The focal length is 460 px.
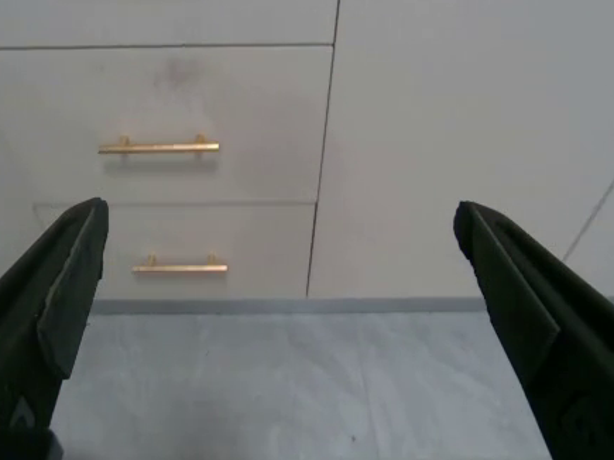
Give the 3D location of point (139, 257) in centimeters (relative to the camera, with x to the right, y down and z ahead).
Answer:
(-31.1, 5.2, 81.7)

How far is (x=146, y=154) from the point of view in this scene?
0.649 meters

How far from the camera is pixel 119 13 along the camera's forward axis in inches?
19.93

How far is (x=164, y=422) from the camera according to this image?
799mm

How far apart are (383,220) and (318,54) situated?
1.068ft

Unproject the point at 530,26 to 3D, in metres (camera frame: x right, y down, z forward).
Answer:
(0.267, -0.247, 0.585)

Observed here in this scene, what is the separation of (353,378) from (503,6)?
2.135ft

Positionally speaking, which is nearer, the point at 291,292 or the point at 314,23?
the point at 314,23

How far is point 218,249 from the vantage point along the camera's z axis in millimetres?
809

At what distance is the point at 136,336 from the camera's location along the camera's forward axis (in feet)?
2.978

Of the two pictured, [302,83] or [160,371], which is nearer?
[302,83]

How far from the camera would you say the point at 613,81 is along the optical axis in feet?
2.146

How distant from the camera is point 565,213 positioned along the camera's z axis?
2.748ft

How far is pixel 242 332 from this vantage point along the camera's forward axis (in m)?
0.933

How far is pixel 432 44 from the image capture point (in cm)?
58.7

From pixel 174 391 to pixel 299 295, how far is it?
0.305 metres

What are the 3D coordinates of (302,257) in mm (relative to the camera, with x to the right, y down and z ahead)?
(-11, 51, 848)

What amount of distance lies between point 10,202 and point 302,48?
525 millimetres

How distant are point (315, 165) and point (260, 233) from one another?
0.166m

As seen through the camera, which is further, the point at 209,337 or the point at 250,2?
the point at 209,337

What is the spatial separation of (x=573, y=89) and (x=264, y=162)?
430 mm
